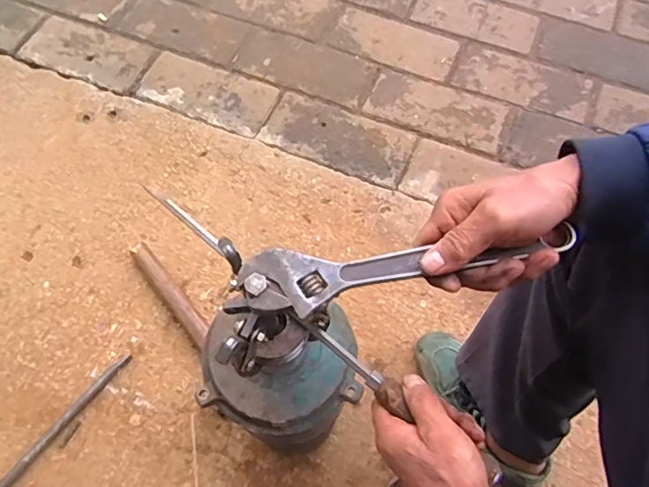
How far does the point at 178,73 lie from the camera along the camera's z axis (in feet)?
3.83

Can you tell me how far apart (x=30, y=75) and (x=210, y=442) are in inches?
34.75

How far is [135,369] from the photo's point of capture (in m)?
0.87

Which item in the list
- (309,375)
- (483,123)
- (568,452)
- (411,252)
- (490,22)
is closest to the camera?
(411,252)

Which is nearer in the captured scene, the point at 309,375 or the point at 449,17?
the point at 309,375

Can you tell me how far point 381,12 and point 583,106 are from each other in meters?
0.51

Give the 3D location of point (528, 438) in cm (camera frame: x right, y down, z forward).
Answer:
(25.9, 24.7, 68.2)

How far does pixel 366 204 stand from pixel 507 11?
0.65 metres

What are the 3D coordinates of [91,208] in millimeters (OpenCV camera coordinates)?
(-438, -65, 1009)

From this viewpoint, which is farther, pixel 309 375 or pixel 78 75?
pixel 78 75

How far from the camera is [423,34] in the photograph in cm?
124.0

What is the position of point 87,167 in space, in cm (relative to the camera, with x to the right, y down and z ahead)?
(-46.5, -15.0, 105.3)

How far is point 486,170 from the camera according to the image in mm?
1079

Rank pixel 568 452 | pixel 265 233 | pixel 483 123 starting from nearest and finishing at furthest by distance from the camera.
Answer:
pixel 568 452, pixel 265 233, pixel 483 123

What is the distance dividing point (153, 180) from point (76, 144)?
188 millimetres

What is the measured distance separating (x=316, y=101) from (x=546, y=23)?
1.983 feet

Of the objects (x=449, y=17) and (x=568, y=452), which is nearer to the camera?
(x=568, y=452)

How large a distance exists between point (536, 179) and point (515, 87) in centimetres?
88.7

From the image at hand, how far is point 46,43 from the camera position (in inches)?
47.68

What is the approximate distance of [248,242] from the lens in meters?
0.98

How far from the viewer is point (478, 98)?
115.0 cm

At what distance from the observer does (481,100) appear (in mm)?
1150

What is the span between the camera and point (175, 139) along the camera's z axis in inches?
42.36
